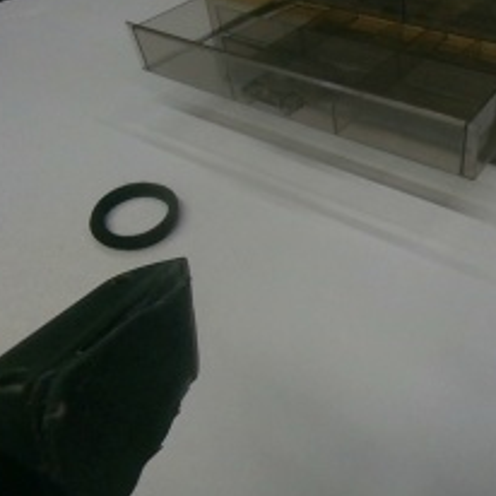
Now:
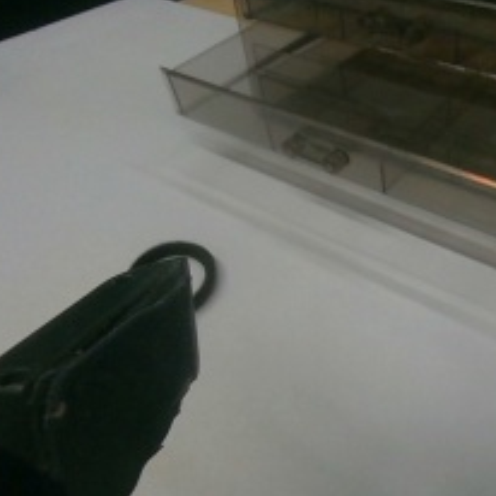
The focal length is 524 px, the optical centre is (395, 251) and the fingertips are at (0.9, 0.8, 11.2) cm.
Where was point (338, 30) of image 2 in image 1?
out of view
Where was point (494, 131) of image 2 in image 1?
[436, 79]
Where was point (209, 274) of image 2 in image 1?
[172, 211]
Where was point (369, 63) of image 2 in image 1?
[326, 25]
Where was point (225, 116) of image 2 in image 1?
[188, 72]
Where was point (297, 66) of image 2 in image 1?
[261, 31]
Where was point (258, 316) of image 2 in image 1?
[219, 246]
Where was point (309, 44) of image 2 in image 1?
[272, 12]
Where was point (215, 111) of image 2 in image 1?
[179, 68]
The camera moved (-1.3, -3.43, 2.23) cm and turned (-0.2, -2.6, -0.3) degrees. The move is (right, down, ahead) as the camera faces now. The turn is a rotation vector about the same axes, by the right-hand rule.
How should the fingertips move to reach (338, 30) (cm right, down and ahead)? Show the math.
Match in image 1: out of view, so can't triangulate
Depth by eye: about 29.3 cm
Right of the camera = (x - centre x) * depth / focal length = (338 - 395) * 29.3 / 524 = -3.2 cm
Down from the camera = (y - centre y) * depth / focal length = (30 - 251) * 29.3 / 524 = -12.4 cm
Offset = (right, down, depth) - fingertips = (-3.2, -12.4, 29.3) - (0.9, 0.8, 11.2) = (-4.1, -13.2, 18.1) cm
Between the fingers? no
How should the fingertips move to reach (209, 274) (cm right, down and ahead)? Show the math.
Match in image 1: (172, 211)
Lens distortion: small
With the camera's turn undone = (172, 211) rotated by (0.2, 2.6, 0.3) degrees = (200, 209)
Shift in y = 209 - 274 = -65 px
Pixels from centre = 209 - 251 = -42 px
Depth = (focal length * move down - pixels from centre * move ahead) / shift = (524 * (-3.43) - (-42) * 2.23) / (-65) = (-1797.32 - (-93.66)) / (-65) = -1703.66 / (-65) = 26.2 cm
Right of the camera = (x - centre x) * depth / focal length = (209 - 395) * 26.2 / 524 = -9.3 cm
Down from the camera = (y - centre y) * depth / focal length = (274 - 251) * 26.2 / 524 = 1.2 cm
Offset = (right, down, depth) - fingertips = (-9.3, 1.2, 26.2) - (0.9, 0.8, 11.2) = (-10.2, 0.4, 15.0) cm
Between the fingers? no
